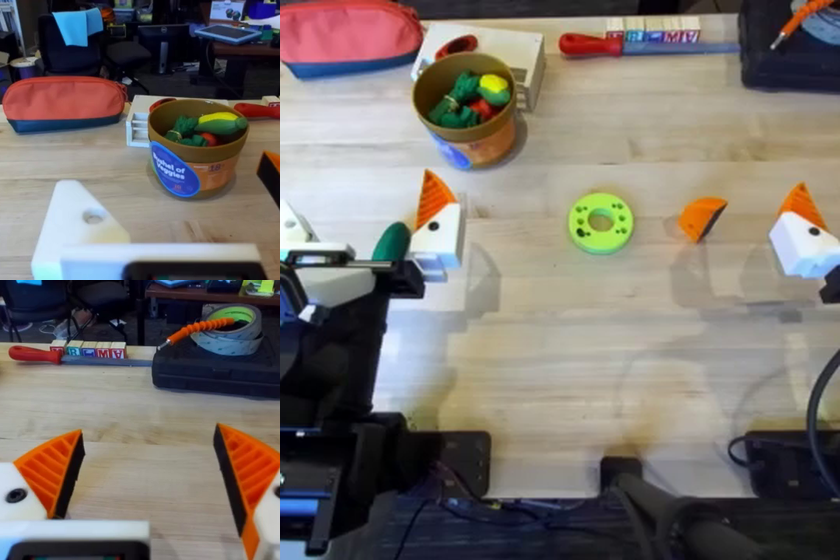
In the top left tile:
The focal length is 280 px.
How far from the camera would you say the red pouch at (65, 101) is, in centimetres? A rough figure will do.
about 55 centimetres
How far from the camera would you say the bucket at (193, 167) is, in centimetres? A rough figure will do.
about 36 centimetres
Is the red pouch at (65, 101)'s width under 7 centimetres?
nope
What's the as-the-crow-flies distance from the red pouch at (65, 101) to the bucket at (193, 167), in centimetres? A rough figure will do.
about 30 centimetres
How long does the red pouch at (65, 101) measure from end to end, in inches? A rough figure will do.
about 10 inches
